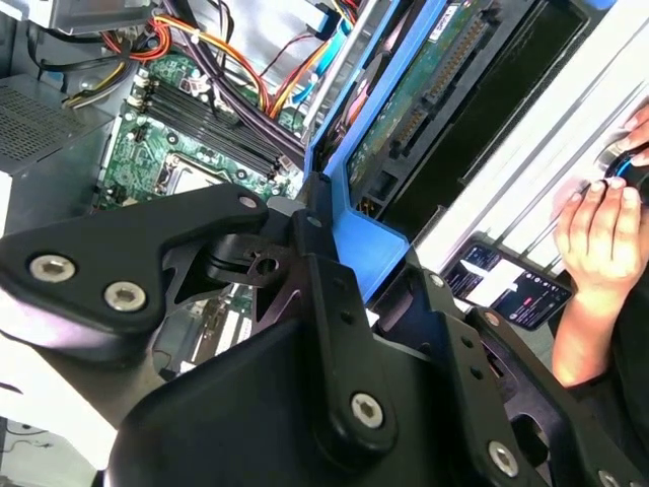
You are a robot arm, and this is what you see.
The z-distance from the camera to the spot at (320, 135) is 23 centimetres.
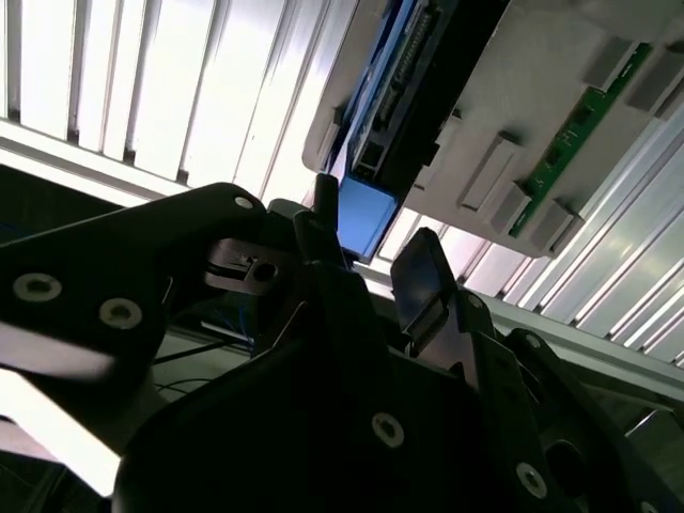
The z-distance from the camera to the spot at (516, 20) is 25 centimetres.
